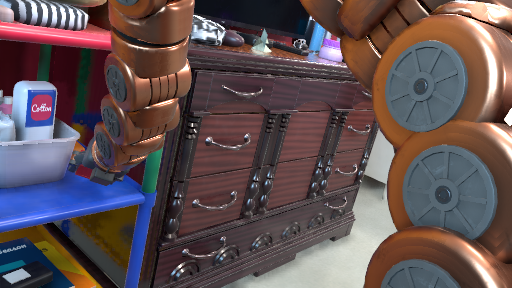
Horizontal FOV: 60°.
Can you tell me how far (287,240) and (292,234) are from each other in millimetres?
30

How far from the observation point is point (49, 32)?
0.661 meters

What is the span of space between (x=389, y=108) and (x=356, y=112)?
1.375 metres

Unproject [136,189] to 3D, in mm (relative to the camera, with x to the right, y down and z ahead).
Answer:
(-256, 98, 948)

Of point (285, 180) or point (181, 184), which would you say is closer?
point (181, 184)

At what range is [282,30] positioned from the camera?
1.713 meters

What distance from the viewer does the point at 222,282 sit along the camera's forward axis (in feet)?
4.470

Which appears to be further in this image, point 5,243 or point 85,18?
point 5,243

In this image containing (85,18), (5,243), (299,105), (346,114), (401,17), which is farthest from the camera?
(346,114)

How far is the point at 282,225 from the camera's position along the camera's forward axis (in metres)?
1.536

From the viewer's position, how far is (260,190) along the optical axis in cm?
134.7

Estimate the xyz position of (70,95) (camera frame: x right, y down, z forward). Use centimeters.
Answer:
(-52.2, -13.6, 124.3)

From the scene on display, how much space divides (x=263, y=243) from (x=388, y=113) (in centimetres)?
123.0

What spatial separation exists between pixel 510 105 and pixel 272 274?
1.398m

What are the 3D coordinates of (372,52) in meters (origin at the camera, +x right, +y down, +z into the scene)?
(0.089, -0.070, 0.336)

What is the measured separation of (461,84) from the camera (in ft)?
0.856

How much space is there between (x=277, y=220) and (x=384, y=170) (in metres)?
1.240

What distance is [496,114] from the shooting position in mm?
253

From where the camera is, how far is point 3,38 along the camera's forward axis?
0.620m

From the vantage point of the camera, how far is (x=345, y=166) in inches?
68.68

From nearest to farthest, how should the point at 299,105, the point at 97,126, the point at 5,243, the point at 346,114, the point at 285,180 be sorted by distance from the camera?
1. the point at 97,126
2. the point at 5,243
3. the point at 299,105
4. the point at 285,180
5. the point at 346,114

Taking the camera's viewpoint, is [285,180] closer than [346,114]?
Yes

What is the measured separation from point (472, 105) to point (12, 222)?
72.1 cm
